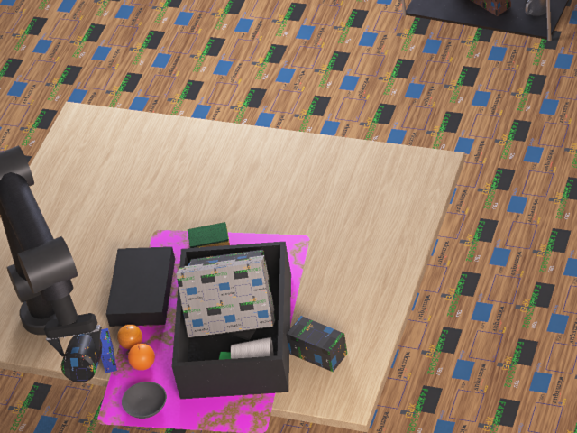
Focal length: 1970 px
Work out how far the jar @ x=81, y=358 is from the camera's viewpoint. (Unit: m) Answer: About 4.34 m.
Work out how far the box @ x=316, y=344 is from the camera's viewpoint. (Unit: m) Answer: About 4.64 m.
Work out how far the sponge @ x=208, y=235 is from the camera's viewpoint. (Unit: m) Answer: About 4.99 m.
